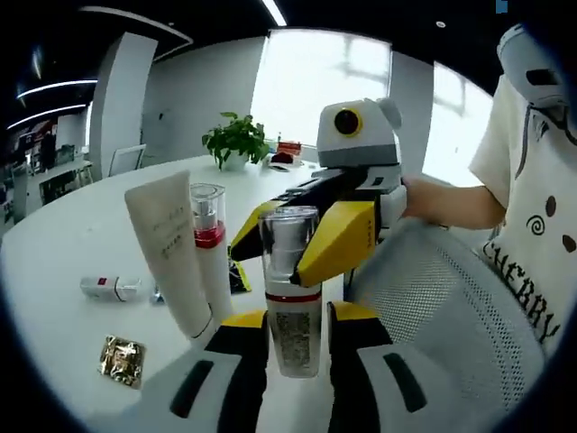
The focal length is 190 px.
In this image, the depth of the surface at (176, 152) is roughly 2.52 m.
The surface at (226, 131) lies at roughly 0.89 m from the camera.
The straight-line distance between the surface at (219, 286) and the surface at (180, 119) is 3.13 m.
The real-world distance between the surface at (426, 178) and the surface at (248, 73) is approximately 2.79 m.
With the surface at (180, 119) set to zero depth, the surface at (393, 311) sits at -2.12 m.
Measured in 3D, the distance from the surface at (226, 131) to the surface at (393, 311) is 1.01 m.
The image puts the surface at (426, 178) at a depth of 2.05 m.
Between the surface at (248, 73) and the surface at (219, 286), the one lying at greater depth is the surface at (248, 73).
